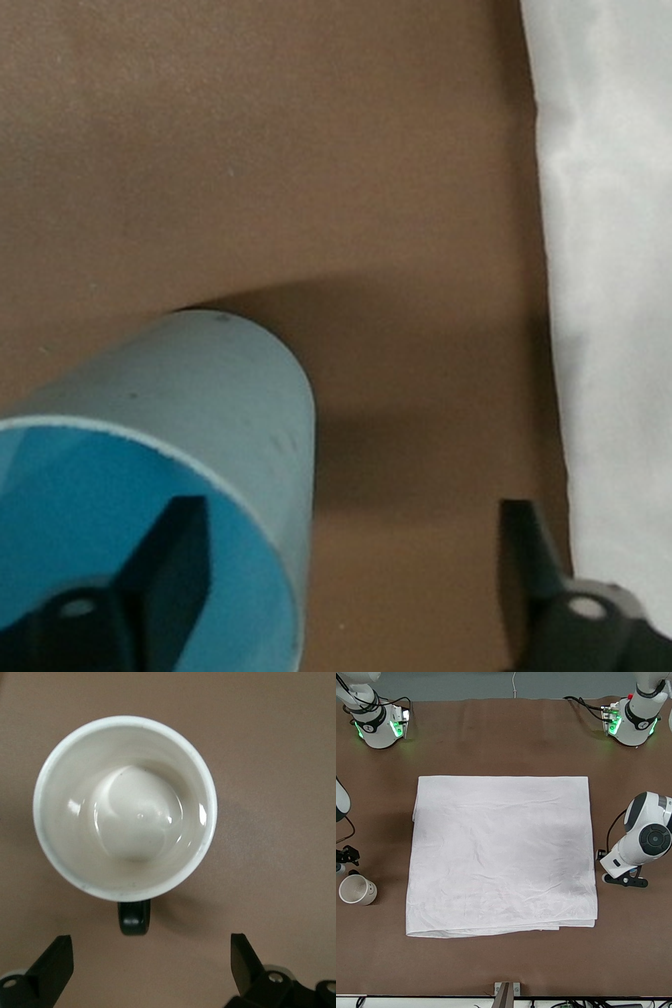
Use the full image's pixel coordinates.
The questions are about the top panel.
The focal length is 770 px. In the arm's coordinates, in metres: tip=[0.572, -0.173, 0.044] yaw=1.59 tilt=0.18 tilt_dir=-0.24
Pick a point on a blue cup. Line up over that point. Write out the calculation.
Blue cup: at (138, 476)
Spot straight below the gripper: (370, 455)
Offset right in the image: about -0.063 m
Offset up in the image: about -0.003 m
Image right, in the arm's axes = (cos(yaw), sin(yaw)) = (cos(1.59), sin(1.59)) = (-0.019, 1.000)
Image up, in the arm's axes = (-sin(yaw), cos(yaw)) = (-1.000, -0.019)
Move = offset right * image right + offset up * image up = -0.063 * (-0.019, 1.000) + (-0.003) * (-1.000, -0.019) = (0.004, -0.063) m
Goal = tip + move = (0.572, -0.173) + (0.004, -0.063) = (0.576, -0.236) m
Length of the move = sqrt(0.004^2 + (-0.063)^2) = 0.063 m
Lined up before the move (within 0.02 m)? 0.063 >= 0.02, so no
